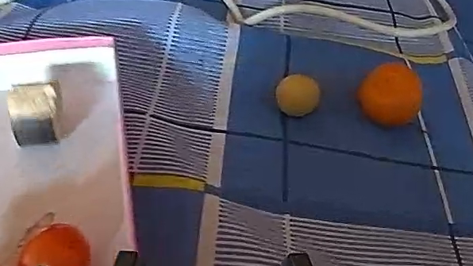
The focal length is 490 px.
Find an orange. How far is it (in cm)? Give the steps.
Position in the image: (388, 94)
Edges: (376, 66), (405, 124)
Span in pixels = √((405 − 376)² + (124 − 66)²) = 65 px
Physical span ≈ 4.0 cm
Distance from the camera = focal length × physical span ÷ span in pixels = 490 × 4.0 ÷ 65 = 30.2 cm
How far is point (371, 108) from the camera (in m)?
0.286
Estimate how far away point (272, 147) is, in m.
0.269
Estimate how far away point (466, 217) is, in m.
0.247
